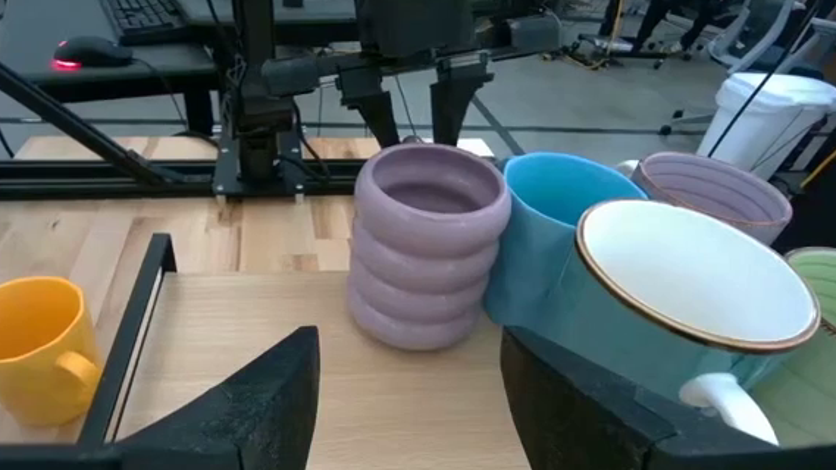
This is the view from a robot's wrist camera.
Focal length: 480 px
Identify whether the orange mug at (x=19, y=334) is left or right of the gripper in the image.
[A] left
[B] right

A

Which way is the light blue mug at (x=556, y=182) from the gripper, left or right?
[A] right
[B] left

A

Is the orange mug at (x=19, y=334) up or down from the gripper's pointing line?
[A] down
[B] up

A

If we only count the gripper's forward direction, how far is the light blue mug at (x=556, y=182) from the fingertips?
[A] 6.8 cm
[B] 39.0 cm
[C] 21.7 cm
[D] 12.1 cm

C

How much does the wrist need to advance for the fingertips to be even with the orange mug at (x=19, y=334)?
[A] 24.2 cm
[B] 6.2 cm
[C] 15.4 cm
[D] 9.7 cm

A

